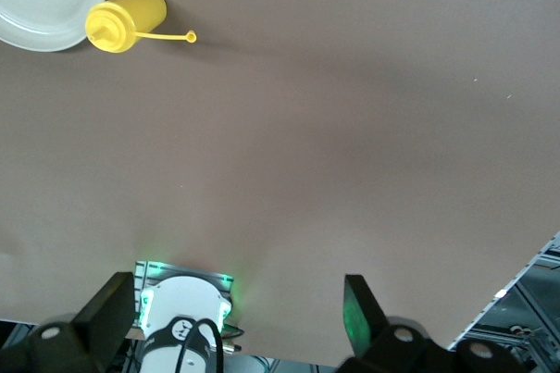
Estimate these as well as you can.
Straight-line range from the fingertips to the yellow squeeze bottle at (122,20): 28.1 centimetres.
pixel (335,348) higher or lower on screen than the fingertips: Lower.
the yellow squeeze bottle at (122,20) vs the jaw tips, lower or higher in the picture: Higher.
